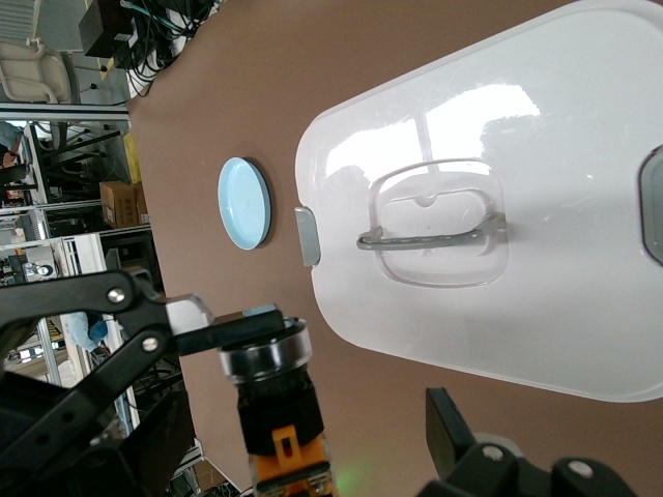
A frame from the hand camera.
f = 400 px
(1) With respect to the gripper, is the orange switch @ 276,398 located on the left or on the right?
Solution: I'd say left.
